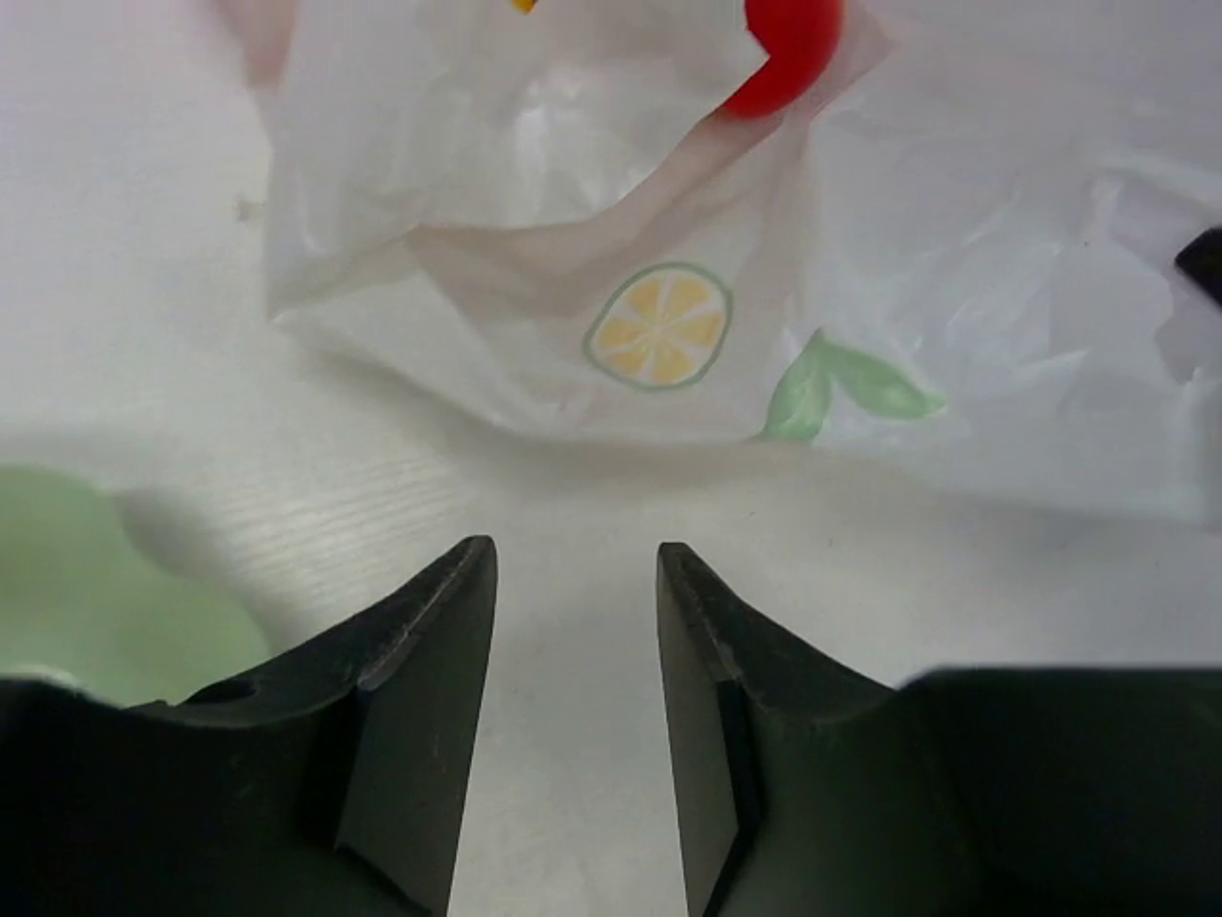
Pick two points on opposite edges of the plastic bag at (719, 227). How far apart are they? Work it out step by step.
Real span: about 27.4 cm
Edge pixels: (276, 167), (1197, 293)
Span in the image = sqrt((1197 - 276)^2 + (293 - 167)^2) = 930 px
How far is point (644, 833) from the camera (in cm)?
31.7
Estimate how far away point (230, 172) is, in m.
0.324
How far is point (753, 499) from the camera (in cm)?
35.8
